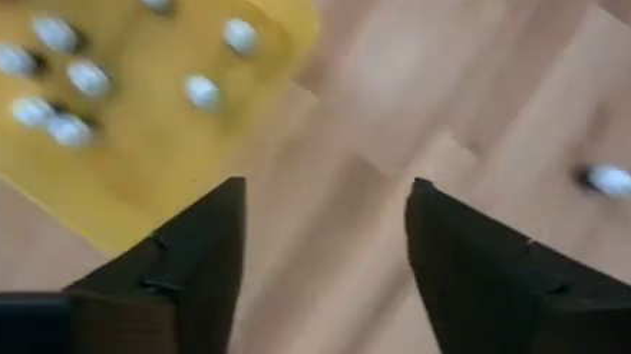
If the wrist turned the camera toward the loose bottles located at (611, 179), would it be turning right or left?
right
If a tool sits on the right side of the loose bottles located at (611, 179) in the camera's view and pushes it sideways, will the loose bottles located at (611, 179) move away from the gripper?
no
